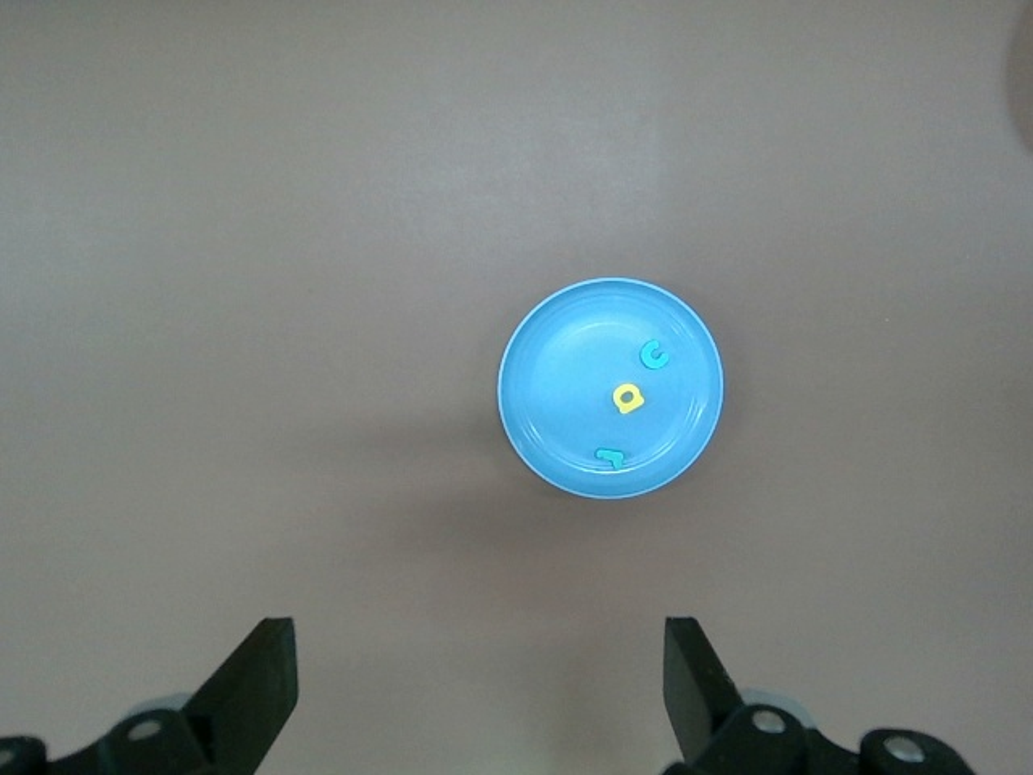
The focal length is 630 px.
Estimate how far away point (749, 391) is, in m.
0.57
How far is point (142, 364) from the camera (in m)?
0.58
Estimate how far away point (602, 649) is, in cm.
61.7
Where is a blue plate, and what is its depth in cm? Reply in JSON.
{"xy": [610, 380], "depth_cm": 56.6}
